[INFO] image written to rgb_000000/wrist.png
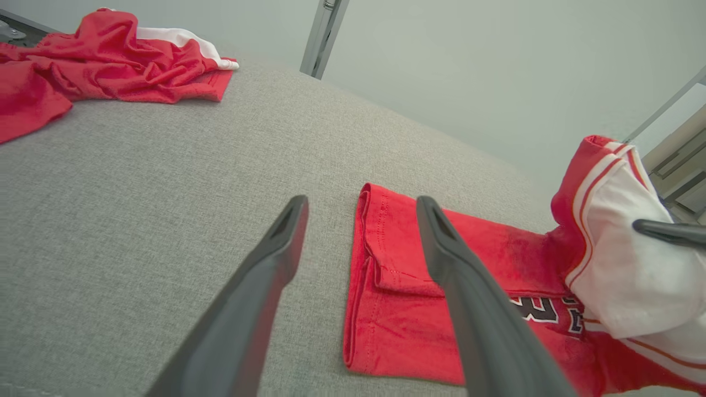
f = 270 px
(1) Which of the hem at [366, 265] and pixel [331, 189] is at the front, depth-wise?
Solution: hem at [366, 265]
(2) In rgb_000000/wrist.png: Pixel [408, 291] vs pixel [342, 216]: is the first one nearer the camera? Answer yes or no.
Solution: Yes.
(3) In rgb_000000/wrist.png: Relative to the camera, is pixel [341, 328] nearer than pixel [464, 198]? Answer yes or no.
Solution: Yes.
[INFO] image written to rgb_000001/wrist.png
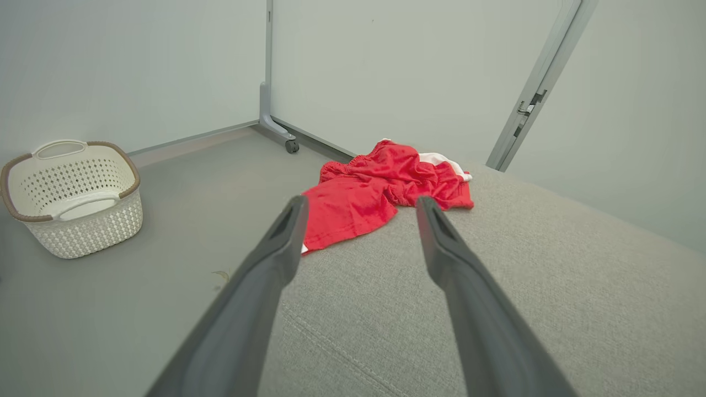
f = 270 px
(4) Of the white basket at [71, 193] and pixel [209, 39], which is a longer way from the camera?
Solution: pixel [209, 39]
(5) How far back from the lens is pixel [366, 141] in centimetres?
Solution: 99.7
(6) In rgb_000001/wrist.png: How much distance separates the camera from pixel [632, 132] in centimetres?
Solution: 61.5
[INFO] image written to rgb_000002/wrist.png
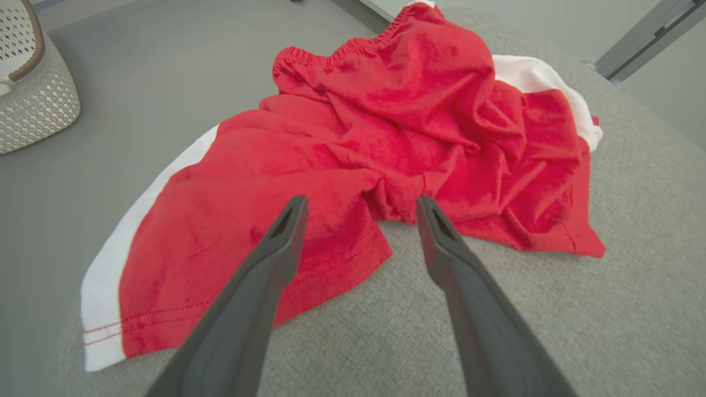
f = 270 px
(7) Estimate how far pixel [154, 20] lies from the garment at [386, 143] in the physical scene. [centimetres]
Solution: 82.6
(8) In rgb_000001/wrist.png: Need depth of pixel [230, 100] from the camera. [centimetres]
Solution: 102.6
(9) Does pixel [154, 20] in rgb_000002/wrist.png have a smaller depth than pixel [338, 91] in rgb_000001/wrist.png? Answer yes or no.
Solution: Yes.
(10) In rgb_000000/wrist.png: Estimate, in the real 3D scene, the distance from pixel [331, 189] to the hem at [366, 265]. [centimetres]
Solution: 7.8
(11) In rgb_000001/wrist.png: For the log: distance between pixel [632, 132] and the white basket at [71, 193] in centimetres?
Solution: 144.1
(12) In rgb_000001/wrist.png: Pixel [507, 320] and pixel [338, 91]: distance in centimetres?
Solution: 99.0
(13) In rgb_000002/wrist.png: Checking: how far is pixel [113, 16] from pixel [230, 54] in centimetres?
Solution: 33.3
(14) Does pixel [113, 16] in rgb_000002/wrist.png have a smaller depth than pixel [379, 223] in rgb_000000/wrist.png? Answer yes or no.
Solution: No.
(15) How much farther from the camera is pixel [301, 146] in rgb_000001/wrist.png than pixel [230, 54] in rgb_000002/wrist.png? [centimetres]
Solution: 57.2
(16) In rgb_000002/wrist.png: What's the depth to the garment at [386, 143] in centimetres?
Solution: 13.5
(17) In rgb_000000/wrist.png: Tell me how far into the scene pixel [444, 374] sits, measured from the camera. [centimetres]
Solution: 18.3
